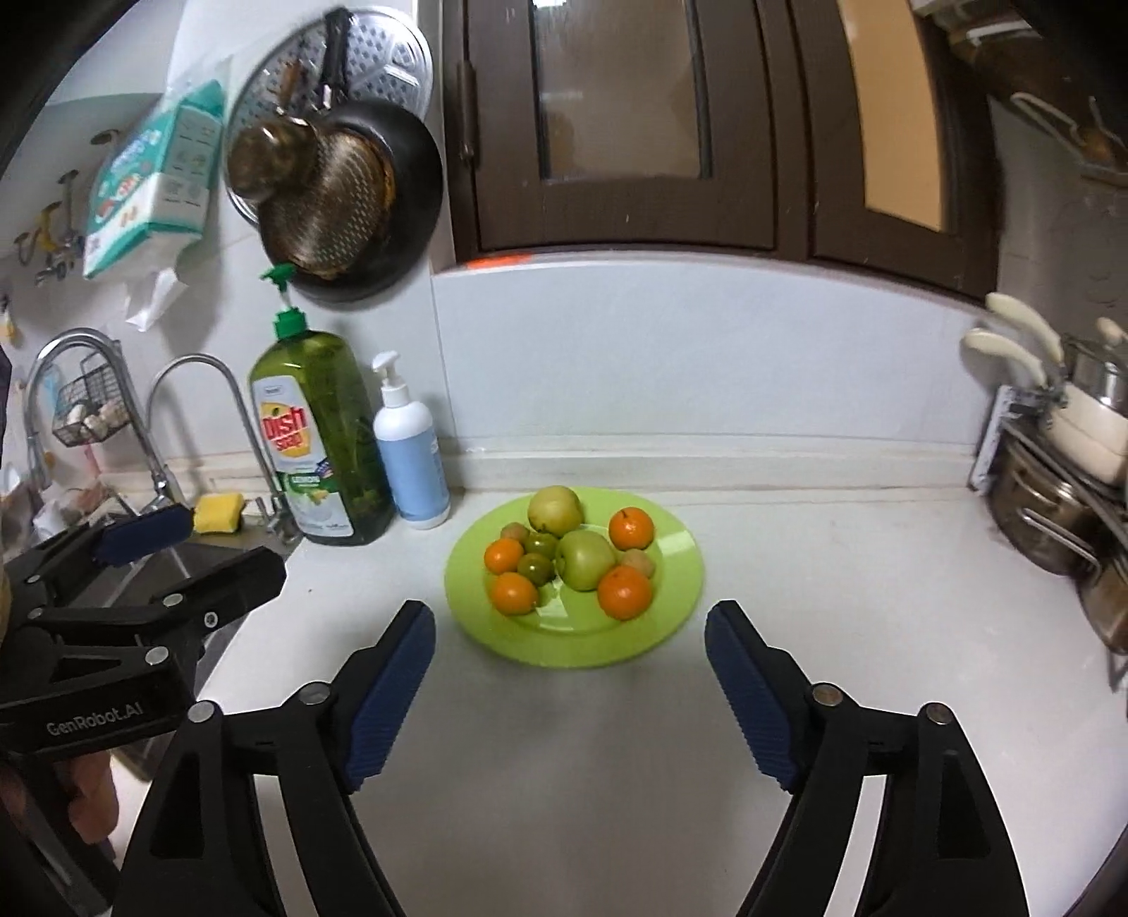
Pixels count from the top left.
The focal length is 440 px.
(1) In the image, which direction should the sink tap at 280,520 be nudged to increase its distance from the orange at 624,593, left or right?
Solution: left
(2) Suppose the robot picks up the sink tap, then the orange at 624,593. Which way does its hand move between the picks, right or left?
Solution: right
